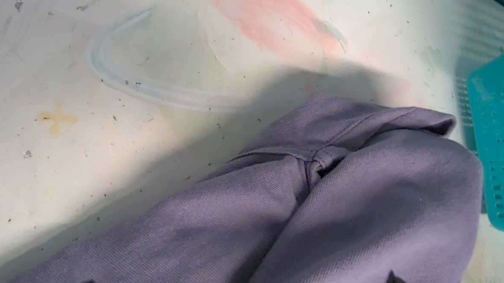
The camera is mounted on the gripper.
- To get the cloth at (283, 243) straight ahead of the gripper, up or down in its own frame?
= down
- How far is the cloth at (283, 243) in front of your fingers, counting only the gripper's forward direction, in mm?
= 66
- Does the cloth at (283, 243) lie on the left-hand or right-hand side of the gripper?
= right
